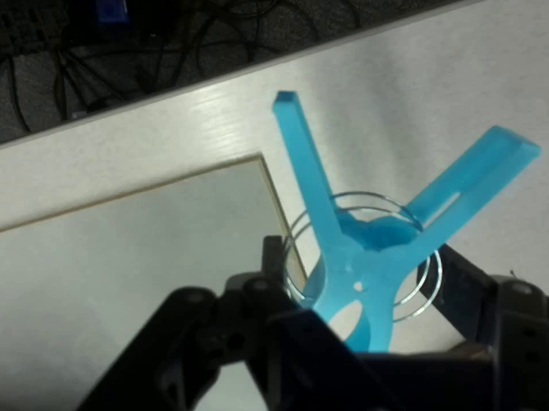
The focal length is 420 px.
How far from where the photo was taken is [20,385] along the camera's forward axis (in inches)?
13.85

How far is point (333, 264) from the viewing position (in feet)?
0.494

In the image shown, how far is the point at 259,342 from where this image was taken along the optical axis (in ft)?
0.380

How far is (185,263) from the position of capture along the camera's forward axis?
0.907 feet

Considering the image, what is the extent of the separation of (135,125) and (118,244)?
0.084 meters

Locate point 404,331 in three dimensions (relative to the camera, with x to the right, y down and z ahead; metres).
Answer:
(0.087, 0.085, 0.282)

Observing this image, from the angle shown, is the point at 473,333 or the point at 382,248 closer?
the point at 473,333

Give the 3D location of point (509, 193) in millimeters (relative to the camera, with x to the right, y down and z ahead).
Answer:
(130, -7, 233)

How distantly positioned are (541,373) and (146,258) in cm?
24.1

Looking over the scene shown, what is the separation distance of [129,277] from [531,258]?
25.4 cm

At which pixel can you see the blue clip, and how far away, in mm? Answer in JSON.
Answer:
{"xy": [363, 257], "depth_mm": 148}

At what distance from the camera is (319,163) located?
142 millimetres

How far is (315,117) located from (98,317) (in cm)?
21.6

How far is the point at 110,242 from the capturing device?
276 mm

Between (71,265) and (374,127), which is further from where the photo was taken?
(71,265)

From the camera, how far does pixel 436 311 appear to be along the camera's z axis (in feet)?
0.895

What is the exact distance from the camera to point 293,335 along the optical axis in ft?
0.307

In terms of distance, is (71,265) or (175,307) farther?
(71,265)
